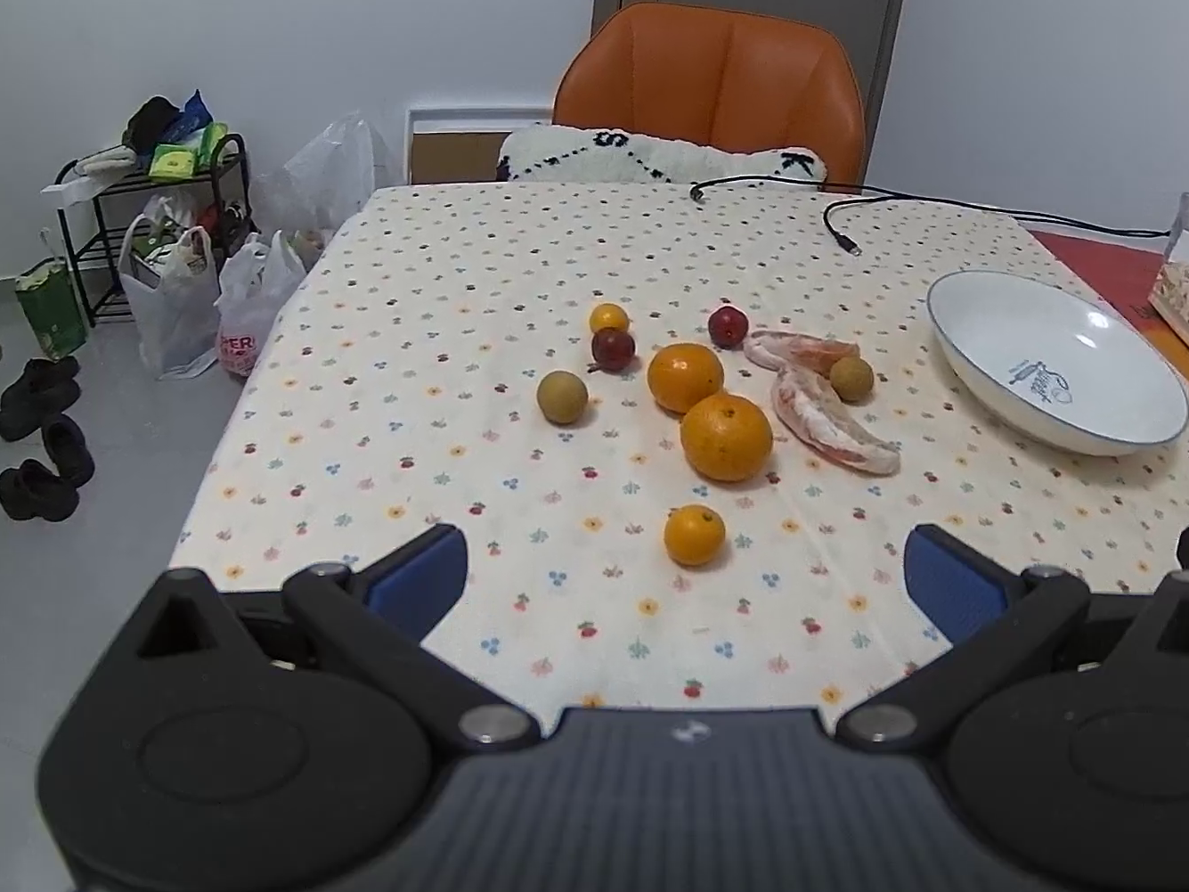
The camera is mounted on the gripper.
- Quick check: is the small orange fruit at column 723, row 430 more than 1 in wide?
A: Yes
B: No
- A
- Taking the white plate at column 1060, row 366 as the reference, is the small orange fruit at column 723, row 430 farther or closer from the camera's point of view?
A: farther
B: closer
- B
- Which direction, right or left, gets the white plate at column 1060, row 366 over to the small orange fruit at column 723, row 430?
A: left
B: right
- A
